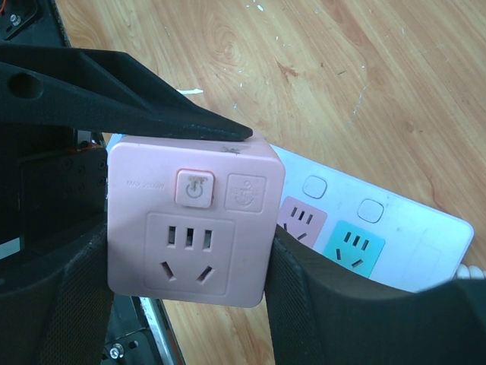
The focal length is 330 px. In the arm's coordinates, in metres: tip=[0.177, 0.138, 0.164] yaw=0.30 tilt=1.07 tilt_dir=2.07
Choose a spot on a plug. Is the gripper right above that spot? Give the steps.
Plug: pixel (194, 192)
Going straight down, the gripper lands at: (254, 229)
Gap right in the image ≈ 0.017 m (as if seen from straight overhead; perspective puts the point's pixel left of the landing spot)
Gap up in the image ≈ 0.008 m
Image right, in the arm's axes = (cos(yaw), sin(yaw)) = (cos(0.30), sin(0.30)) = (0.955, 0.296)
Image up, in the arm's axes = (-sin(yaw), cos(yaw)) = (-0.296, 0.955)
Move = gap right * image right + gap up * image up = 0.017 * (0.955, 0.296) + 0.008 * (-0.296, 0.955) = (0.014, 0.013) m
Target = tip + move = (0.177, 0.138) + (0.014, 0.013) = (0.191, 0.151) m
Distance to move = sqrt(0.014^2 + 0.013^2) = 0.019 m
Lined up (within 0.02 m)? 0.019 < 0.02, so yes
